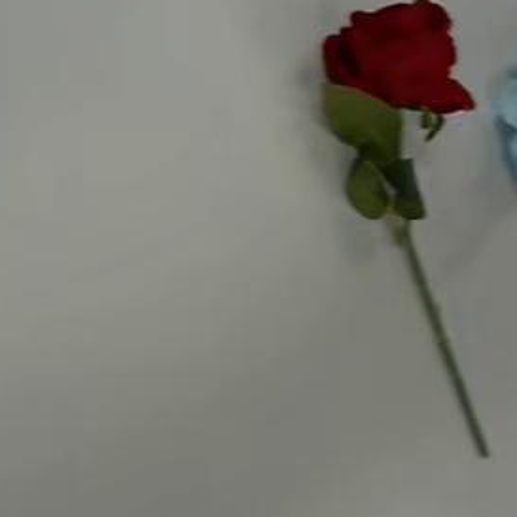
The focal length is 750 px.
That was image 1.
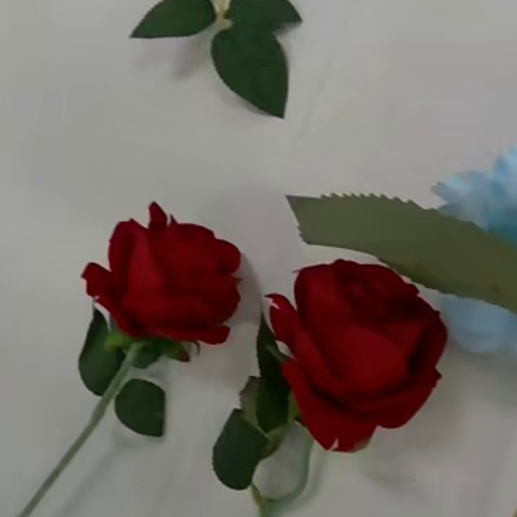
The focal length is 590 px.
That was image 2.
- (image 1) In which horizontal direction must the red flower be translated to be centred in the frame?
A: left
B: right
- A
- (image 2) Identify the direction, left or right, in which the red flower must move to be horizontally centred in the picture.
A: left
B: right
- A
